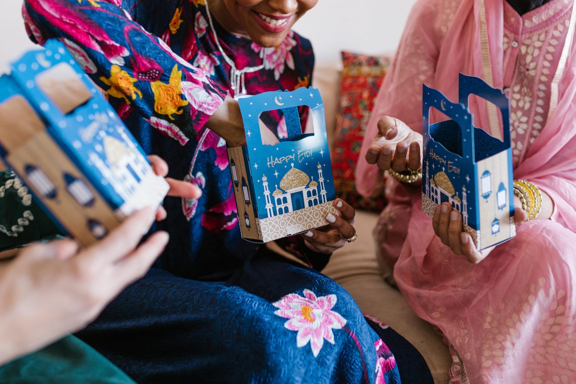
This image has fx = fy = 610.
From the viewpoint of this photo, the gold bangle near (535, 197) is 73 centimetres away.
